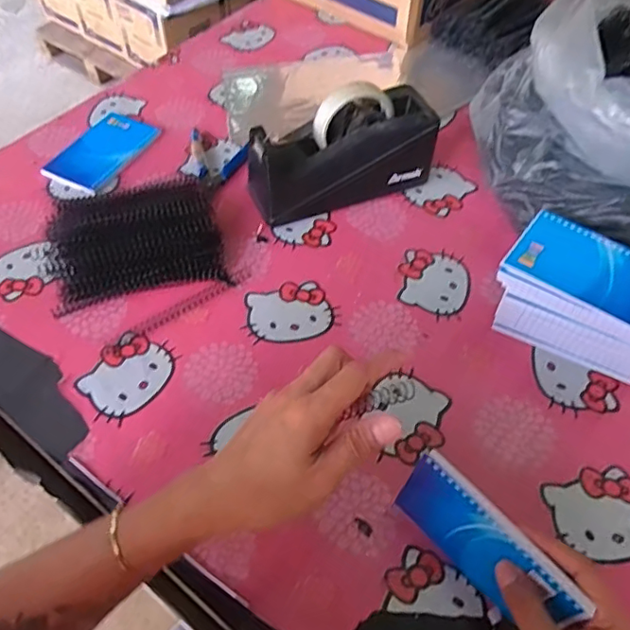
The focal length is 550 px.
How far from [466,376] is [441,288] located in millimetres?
104

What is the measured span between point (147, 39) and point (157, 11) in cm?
12.7

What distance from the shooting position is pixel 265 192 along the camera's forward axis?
0.592 metres

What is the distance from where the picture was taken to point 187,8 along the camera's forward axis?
208.6 centimetres

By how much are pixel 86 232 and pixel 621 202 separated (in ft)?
1.713

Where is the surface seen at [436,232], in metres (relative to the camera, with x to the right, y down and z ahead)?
(0.137, -0.093, 0.625)

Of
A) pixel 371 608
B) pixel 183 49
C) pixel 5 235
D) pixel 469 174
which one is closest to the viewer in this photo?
pixel 371 608

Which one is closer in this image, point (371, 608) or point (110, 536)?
point (110, 536)

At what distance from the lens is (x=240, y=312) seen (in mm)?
552

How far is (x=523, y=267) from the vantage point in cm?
48.2

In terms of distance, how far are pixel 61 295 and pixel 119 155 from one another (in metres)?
0.232

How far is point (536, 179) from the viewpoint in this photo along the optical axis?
547mm

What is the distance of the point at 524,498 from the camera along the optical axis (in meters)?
0.445

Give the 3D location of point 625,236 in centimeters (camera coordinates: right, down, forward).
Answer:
(30.2, -7.6, 53.9)

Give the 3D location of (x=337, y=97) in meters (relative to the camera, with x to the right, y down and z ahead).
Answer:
(0.023, -0.226, 0.577)

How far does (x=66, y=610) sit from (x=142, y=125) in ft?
1.937

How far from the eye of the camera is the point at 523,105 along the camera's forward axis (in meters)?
0.559

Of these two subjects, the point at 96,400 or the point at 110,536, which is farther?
the point at 96,400

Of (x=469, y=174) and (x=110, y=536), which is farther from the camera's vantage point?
(x=469, y=174)

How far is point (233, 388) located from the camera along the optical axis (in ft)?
1.652

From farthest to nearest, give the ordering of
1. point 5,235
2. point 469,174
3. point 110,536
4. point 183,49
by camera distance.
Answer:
point 183,49 > point 469,174 > point 5,235 > point 110,536

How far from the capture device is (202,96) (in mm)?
781

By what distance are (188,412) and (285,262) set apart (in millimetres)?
195
